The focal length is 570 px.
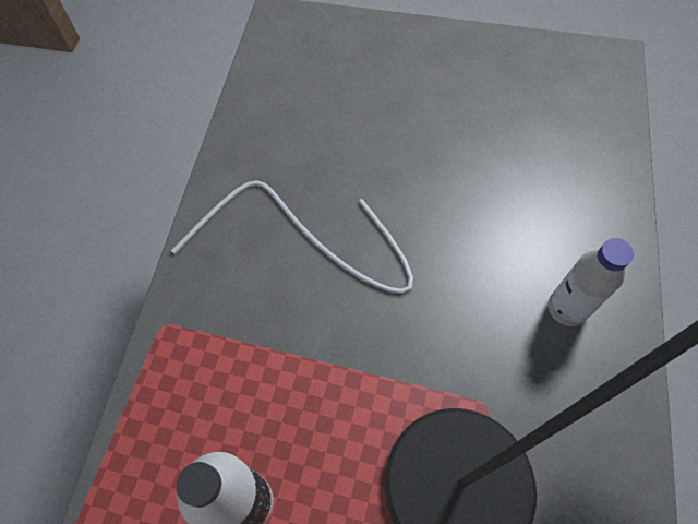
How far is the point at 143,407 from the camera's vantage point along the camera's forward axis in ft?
2.045

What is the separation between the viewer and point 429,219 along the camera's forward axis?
728mm

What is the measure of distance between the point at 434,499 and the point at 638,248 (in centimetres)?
40.1

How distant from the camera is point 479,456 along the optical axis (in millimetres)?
581

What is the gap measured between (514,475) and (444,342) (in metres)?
0.158

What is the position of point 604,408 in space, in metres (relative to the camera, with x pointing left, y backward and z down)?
(-0.279, -0.620, 0.160)

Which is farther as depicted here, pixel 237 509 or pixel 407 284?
pixel 407 284

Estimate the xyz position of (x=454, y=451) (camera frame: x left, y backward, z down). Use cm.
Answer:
(-10.8, -58.3, 19.4)

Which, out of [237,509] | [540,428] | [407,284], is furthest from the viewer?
[407,284]

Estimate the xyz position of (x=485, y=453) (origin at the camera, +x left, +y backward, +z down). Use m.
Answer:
(-0.140, -0.582, 0.196)

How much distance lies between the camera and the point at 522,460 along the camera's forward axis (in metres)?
0.579

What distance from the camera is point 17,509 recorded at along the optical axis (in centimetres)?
133.7

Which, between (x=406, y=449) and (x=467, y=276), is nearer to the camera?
(x=406, y=449)

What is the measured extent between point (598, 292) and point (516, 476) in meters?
0.204

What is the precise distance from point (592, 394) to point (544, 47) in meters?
0.692

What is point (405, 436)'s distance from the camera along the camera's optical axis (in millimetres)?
590

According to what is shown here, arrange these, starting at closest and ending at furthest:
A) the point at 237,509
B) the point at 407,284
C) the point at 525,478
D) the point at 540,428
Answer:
the point at 540,428
the point at 237,509
the point at 525,478
the point at 407,284

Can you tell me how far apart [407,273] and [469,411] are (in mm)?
177

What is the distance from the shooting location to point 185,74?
6.399 ft

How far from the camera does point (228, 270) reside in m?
0.698

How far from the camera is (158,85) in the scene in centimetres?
192.9

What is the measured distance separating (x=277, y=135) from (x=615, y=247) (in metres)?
0.461

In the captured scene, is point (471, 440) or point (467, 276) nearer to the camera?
point (471, 440)
